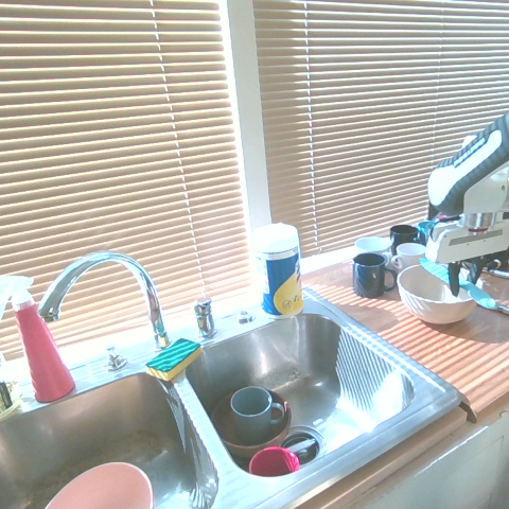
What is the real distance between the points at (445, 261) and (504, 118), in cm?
35.4
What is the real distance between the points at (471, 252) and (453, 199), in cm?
22.6
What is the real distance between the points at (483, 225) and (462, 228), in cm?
3.7
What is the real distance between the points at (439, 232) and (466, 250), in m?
0.082
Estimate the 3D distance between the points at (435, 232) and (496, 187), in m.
0.165
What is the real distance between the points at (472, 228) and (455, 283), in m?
0.135
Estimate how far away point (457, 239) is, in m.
0.838
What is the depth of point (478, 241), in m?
0.858
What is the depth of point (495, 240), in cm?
87.4
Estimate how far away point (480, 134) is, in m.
0.597
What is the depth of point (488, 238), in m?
0.865
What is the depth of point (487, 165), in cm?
58.7
